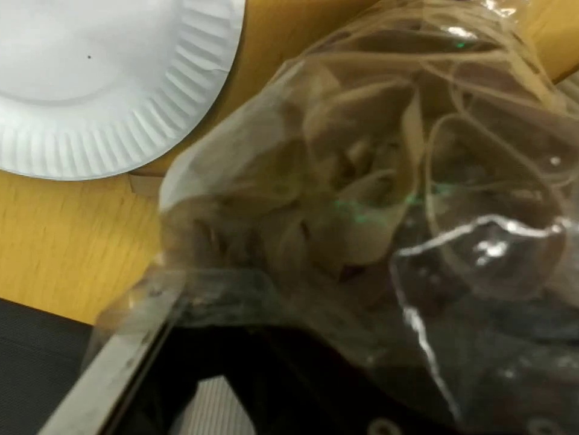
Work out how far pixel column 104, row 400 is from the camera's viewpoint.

about 0.082 m

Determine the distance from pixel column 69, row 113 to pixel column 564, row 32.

about 0.264 m

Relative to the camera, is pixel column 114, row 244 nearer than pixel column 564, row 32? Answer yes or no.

no

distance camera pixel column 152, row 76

about 0.234 m

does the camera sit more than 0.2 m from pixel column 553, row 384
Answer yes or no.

no

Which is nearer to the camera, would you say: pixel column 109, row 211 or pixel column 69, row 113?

pixel column 69, row 113

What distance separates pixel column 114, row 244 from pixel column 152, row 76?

about 0.142 m

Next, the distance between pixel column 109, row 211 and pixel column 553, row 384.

about 0.283 m

